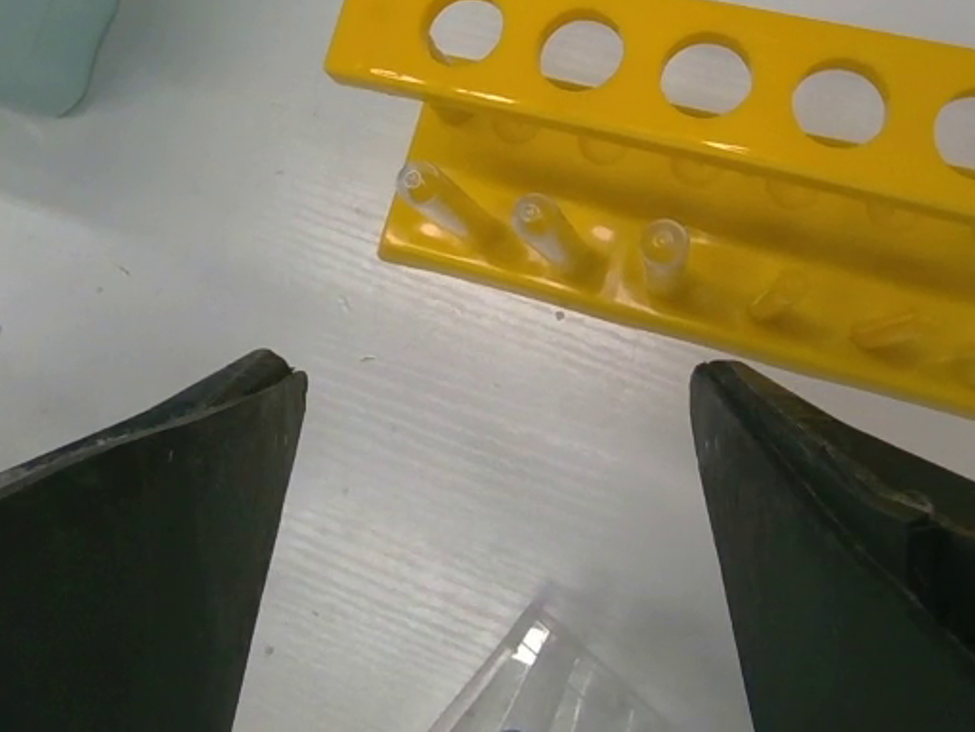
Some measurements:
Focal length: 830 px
**Question:** Along the approach axis only, how far from the fingertips to the yellow plastic rack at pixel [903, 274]? Use a full sentence.
**Answer:** The yellow plastic rack lies ahead of the gripper tips, along the gripper axis, by 3.3 inches.

**Question:** Side of the yellow plastic rack with respect to the end effector: left or right? Use a full sentence.
**Answer:** To center on the yellow plastic rack, the arm must translate right.

